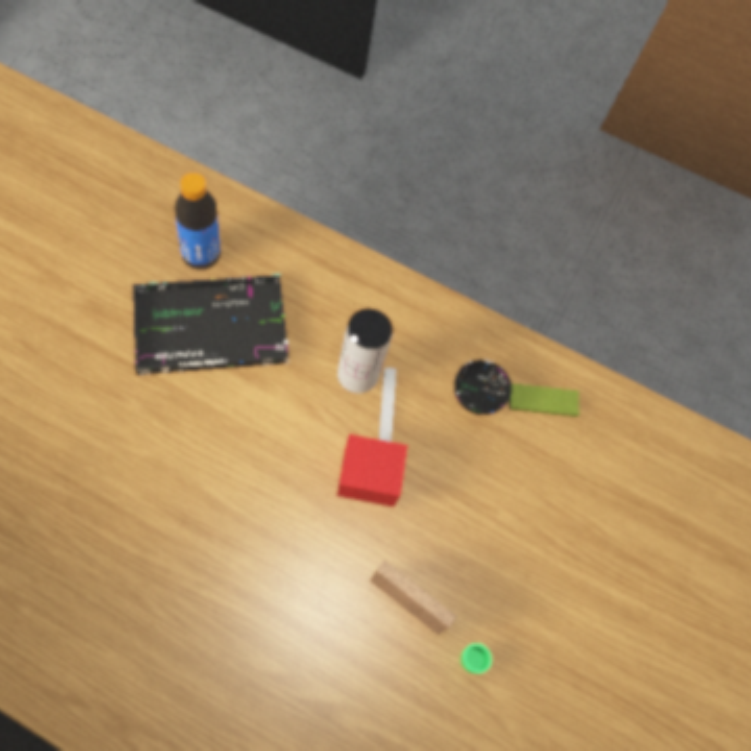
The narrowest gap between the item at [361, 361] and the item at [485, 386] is 9.2 centimeters.
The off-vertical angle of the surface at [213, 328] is 90 deg.
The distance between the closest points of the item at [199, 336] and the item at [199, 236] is 2.5 centimeters.
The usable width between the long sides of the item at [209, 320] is 11.5 centimeters.
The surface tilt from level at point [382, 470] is 0 deg.
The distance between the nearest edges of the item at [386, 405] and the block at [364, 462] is 0.9 centimeters.
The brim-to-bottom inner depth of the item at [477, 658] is 1.9 centimeters.
